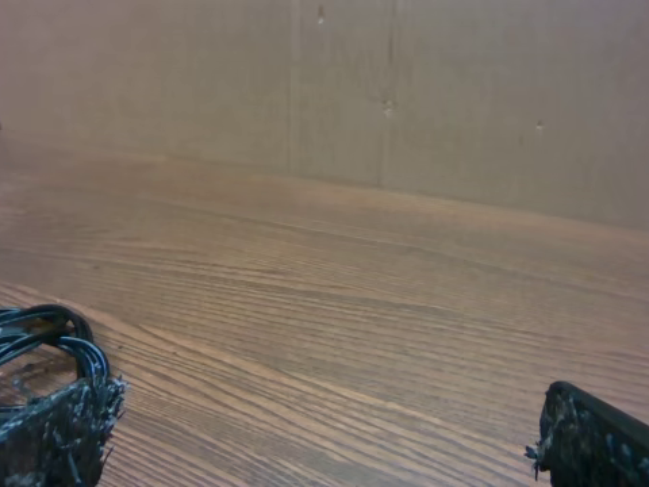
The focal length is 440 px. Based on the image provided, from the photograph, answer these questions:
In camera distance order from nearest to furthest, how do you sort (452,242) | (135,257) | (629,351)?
1. (629,351)
2. (135,257)
3. (452,242)

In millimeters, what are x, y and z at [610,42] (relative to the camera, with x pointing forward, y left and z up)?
(471, -313, 220)

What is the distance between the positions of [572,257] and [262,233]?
0.350 m

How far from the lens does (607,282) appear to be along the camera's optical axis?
0.435 meters

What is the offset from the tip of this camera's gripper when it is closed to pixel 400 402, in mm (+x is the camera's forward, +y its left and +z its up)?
(213, -53, -77)

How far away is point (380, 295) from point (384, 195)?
0.784 ft

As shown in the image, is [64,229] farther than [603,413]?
Yes

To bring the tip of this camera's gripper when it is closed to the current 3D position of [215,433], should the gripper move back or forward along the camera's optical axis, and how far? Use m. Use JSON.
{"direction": "forward", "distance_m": 0.192}

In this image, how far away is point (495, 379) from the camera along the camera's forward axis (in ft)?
1.068

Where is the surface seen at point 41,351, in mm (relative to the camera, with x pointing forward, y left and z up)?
(351, 226, -86)

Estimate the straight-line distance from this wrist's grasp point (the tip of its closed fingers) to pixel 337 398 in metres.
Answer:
0.228

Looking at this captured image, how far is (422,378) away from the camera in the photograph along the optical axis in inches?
12.87

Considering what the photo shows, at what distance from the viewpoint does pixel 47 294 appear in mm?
418

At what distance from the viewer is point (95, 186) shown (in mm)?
649

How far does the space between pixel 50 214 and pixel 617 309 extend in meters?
0.653

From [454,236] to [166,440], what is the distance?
374 millimetres

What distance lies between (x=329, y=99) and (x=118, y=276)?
36.5cm

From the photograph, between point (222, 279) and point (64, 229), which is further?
point (64, 229)

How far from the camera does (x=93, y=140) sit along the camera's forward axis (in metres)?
0.829

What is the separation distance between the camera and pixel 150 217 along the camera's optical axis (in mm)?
560

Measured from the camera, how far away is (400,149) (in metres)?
0.611

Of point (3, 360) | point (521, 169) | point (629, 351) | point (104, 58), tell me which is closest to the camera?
point (3, 360)

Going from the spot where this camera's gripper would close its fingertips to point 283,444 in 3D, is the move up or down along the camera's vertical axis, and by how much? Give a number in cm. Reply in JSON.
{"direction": "down", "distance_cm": 9.3}

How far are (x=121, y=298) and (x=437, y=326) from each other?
0.952 ft

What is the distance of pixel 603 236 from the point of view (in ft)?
1.705

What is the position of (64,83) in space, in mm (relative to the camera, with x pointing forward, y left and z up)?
(797, 473, 291)

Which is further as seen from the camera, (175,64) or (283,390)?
(175,64)
